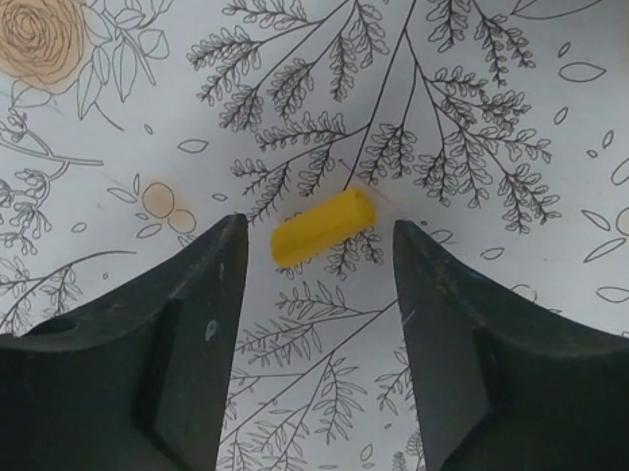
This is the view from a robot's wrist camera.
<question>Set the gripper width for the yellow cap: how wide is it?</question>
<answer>1.2 centimeters</answer>
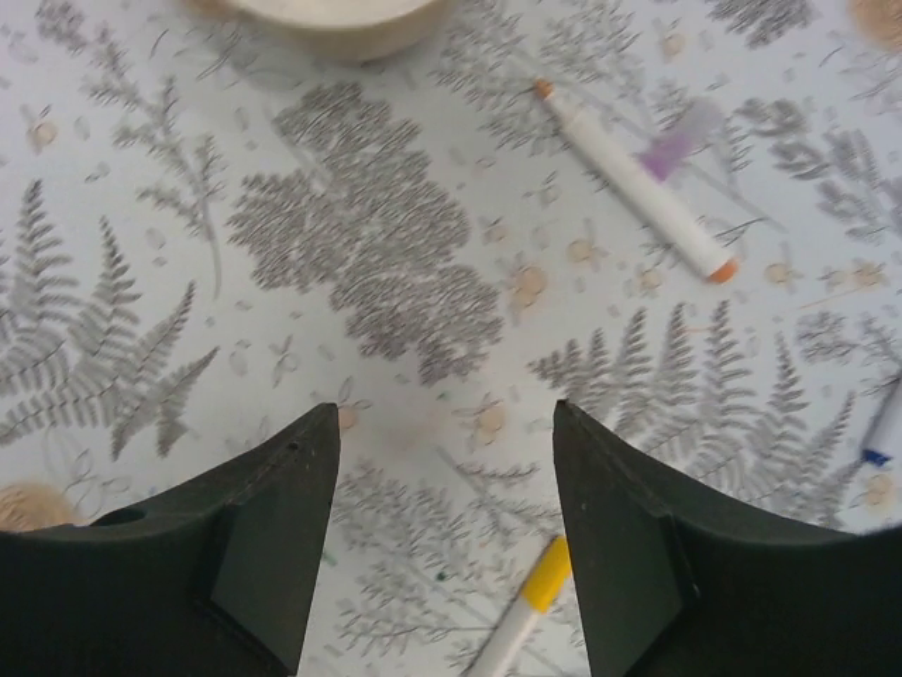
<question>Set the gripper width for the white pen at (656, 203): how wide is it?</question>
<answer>1.5 centimeters</answer>
